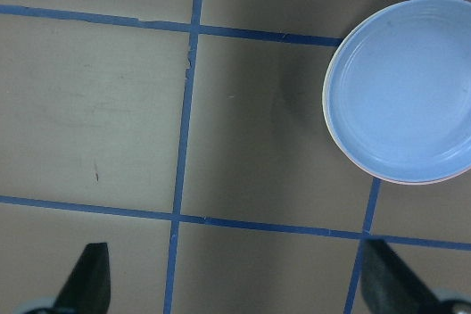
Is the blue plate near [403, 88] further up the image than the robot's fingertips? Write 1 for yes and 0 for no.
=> 1
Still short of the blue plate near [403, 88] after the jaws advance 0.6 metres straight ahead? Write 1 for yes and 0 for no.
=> 0
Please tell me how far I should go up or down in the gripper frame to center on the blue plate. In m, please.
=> up 0.039
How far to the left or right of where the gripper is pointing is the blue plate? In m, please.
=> right 0.220
